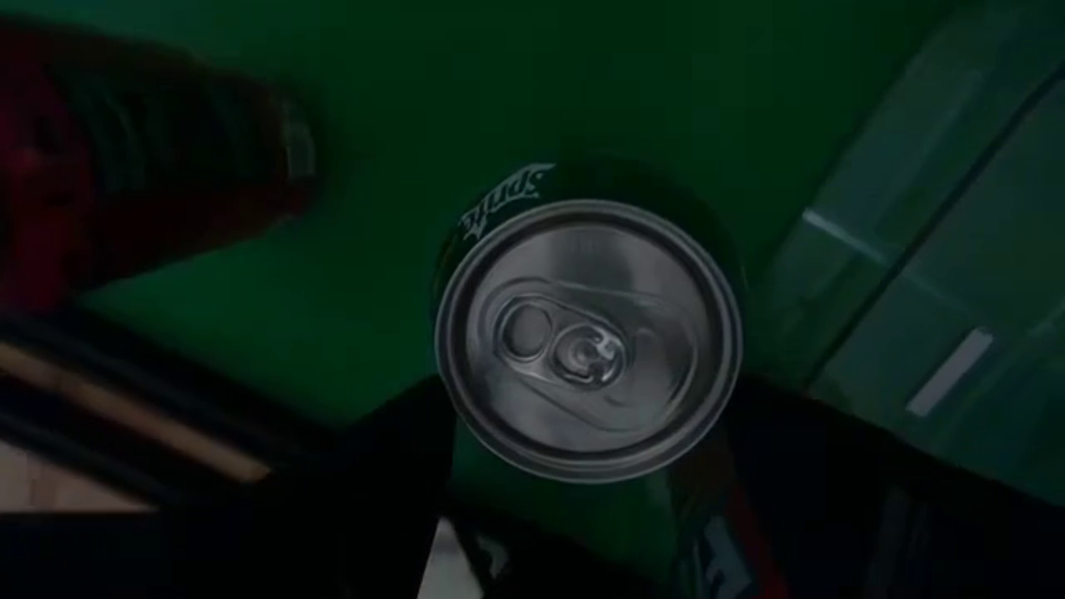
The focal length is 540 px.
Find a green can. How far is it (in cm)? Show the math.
Location: (589, 330)
Endpoints: (436, 320), (739, 320)
Size in pixels = 739 - 436 = 303 px
True size ≈ 5.6 cm
Distance = focal length · true size / size in pixels = 540 · 5.6 / 303 = 10.0 cm
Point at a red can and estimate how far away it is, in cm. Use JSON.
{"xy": [157, 148], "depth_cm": 13.2}
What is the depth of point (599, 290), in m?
0.099
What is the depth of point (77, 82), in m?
0.117
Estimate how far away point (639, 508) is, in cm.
25.1
